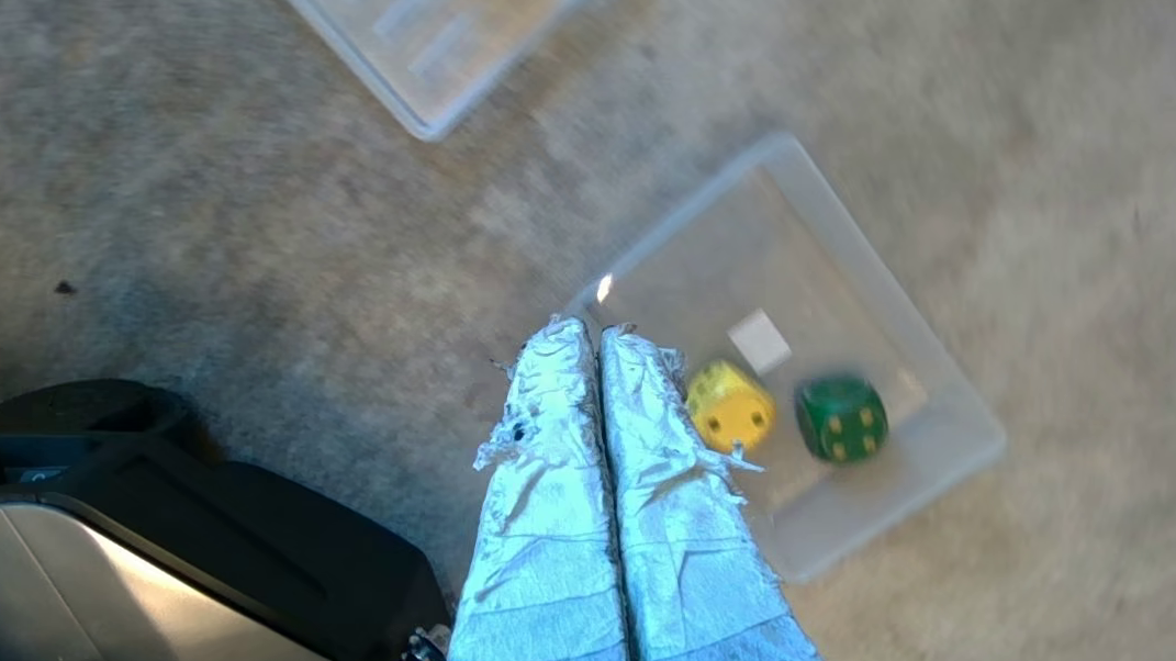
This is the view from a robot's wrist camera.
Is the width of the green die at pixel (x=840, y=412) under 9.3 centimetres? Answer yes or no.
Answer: yes
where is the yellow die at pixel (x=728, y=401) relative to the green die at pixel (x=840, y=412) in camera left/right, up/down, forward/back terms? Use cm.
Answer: left: 7.9 centimetres, up: 0.8 centimetres, back: 0.5 centimetres
